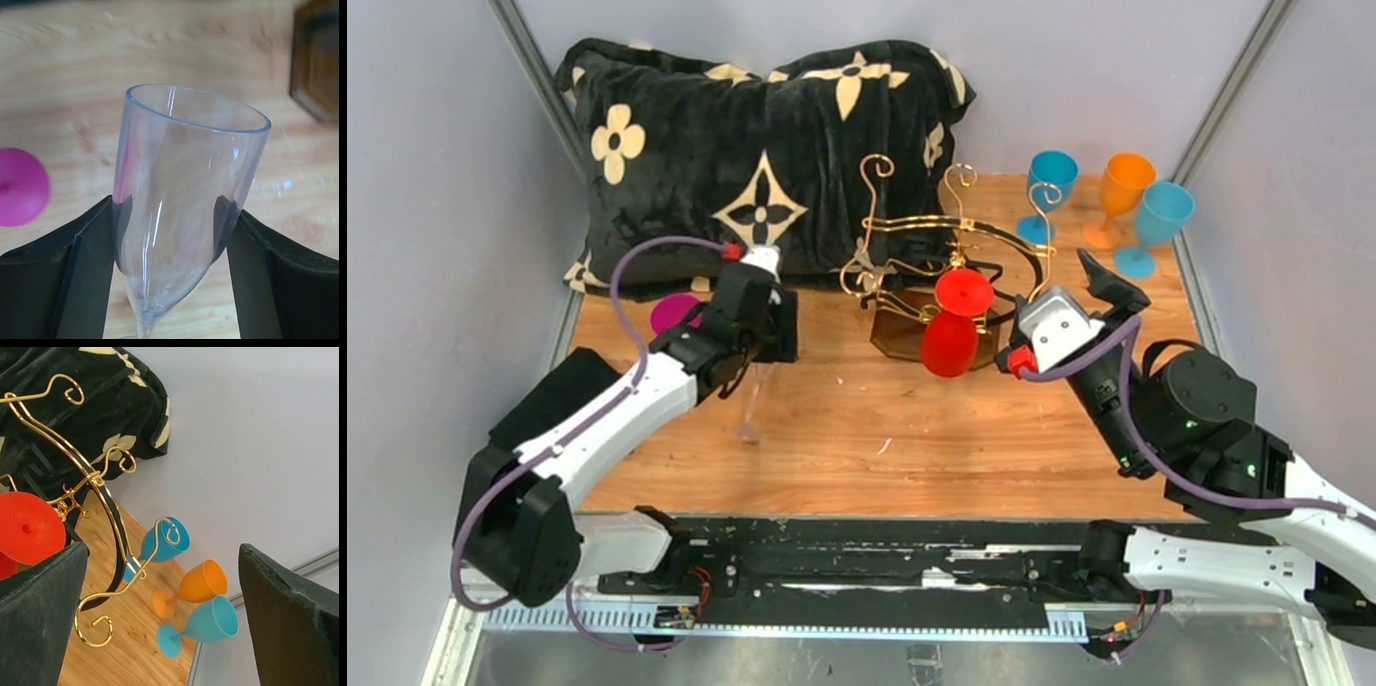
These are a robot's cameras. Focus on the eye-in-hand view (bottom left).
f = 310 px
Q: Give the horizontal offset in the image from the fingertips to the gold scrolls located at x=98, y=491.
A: Left by 8.1 centimeters.
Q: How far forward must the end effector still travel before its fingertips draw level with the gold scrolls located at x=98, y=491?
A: 16.7 centimeters.
